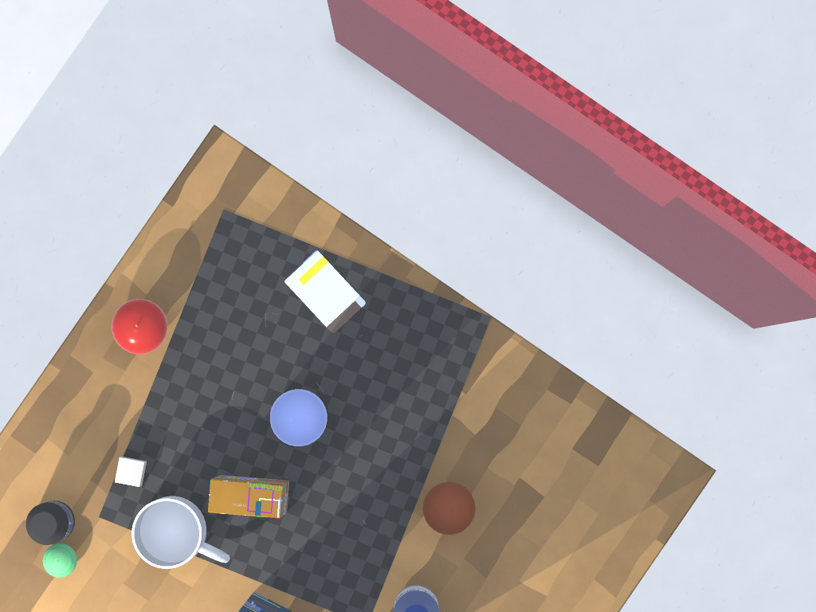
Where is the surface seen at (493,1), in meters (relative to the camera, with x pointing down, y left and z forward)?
(-0.445, -0.125, 4.311)

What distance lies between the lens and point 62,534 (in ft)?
11.131

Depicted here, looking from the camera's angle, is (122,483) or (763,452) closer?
(122,483)

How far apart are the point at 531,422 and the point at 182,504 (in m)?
0.422

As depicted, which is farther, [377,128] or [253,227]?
[377,128]

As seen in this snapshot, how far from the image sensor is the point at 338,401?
11.389 feet

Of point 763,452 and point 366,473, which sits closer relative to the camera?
point 366,473

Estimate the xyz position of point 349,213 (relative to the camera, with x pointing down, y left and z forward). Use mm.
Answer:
(-135, 85, 4303)

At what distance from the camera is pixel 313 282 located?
347.4 cm

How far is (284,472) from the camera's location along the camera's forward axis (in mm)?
3469

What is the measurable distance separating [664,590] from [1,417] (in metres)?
0.995

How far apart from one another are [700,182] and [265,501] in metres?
0.597

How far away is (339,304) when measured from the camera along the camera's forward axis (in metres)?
3.474

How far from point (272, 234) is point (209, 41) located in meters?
0.896

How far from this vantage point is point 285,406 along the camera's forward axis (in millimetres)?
3411

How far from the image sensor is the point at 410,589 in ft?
11.152

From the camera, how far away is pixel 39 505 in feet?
11.139

